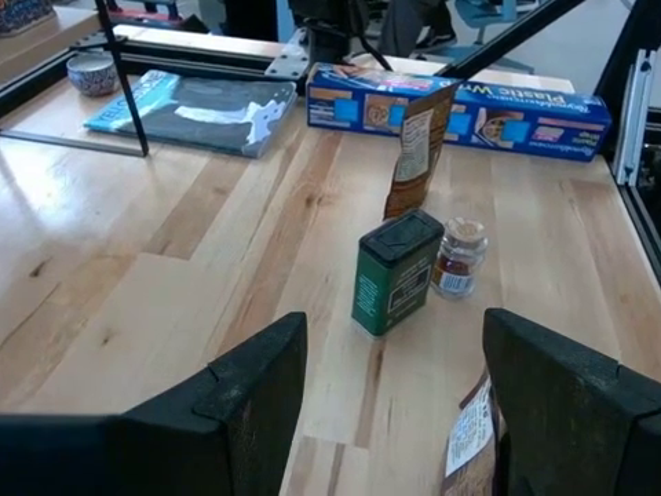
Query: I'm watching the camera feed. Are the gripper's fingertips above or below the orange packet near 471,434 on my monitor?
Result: above
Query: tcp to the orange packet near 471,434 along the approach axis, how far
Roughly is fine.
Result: 7 centimetres
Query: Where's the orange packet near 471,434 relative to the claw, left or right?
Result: right
